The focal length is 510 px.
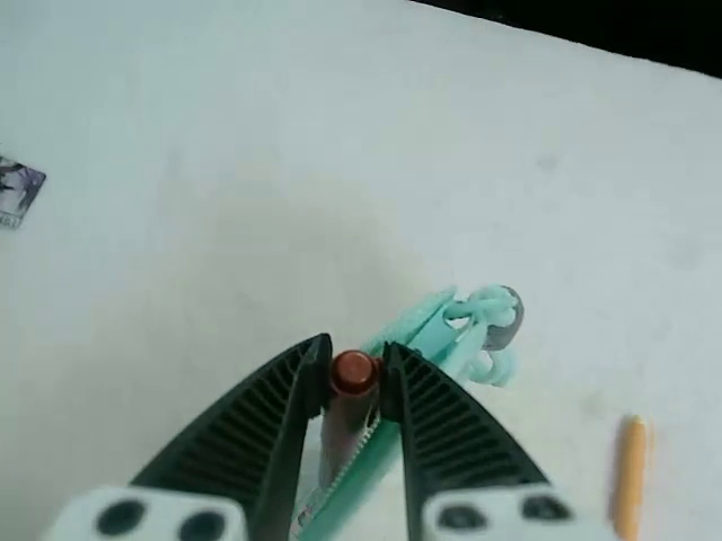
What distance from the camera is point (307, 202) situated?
0.367 m

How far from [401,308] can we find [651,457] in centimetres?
17.1

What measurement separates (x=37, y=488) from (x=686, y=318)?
0.425m

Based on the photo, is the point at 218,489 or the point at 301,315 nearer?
the point at 218,489

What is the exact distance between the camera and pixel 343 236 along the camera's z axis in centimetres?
35.6

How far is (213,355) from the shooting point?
34.0cm

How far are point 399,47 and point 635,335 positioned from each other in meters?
0.267

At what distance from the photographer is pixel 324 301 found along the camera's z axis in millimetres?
344

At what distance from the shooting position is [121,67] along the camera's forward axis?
41.3cm

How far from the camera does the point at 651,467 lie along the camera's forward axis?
0.297 meters

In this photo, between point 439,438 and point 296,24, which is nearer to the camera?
point 439,438

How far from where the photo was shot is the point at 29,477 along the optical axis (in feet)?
1.078

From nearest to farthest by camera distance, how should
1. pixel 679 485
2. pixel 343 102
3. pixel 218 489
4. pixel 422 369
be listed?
pixel 218 489 → pixel 422 369 → pixel 679 485 → pixel 343 102

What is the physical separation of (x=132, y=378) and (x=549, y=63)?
0.369 meters

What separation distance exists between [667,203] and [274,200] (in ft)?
0.880

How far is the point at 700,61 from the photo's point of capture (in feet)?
1.198

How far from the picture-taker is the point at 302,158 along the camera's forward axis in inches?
14.84

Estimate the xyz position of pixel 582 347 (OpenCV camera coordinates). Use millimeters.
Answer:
(132, 48, 318)

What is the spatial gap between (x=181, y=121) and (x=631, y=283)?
343 mm

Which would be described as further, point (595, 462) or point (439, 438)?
point (595, 462)

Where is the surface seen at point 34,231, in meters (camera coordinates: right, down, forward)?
(-0.250, -0.029, 0.378)

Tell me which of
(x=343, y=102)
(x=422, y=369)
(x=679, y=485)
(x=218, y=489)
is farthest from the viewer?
(x=343, y=102)

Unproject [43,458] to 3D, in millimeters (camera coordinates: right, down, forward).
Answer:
(-214, 122, 331)
